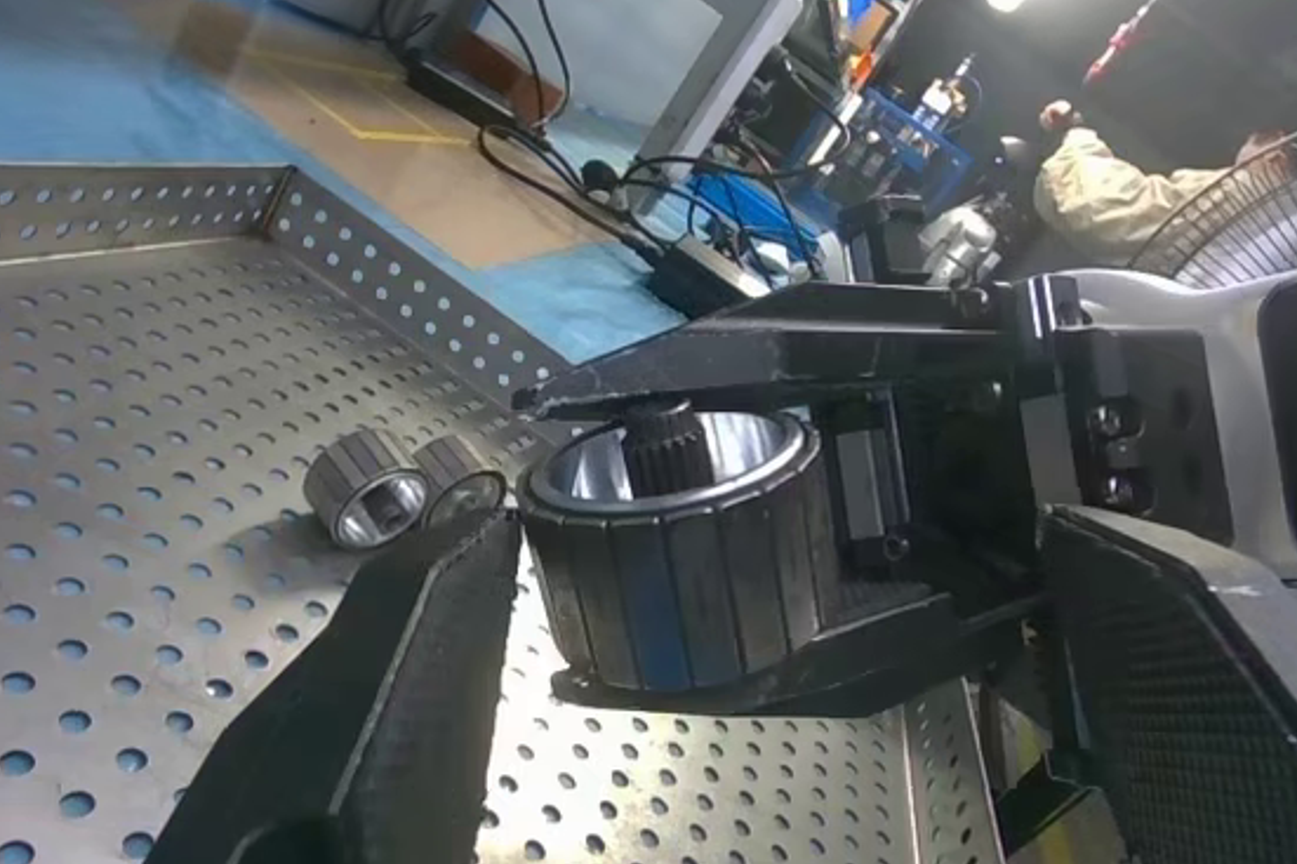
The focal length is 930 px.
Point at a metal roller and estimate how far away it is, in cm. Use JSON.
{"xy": [690, 585], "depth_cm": 9.7}
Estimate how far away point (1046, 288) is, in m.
0.137
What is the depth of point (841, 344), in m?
0.120
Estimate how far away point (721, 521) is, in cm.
9.6
